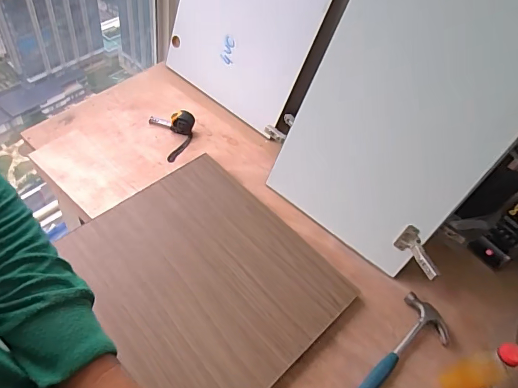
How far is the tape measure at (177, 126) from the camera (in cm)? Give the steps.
Edge pixels: (151, 116), (173, 162)
Physical span ~ 13.5 cm
Span in the image = sqrt((173 - 151)**2 + (162 - 116)**2) = 51 px
Focal length ~ 400 px
Depth = focal length * physical span / span in the image = 400 * 13.5 / 51 = 105.9 cm
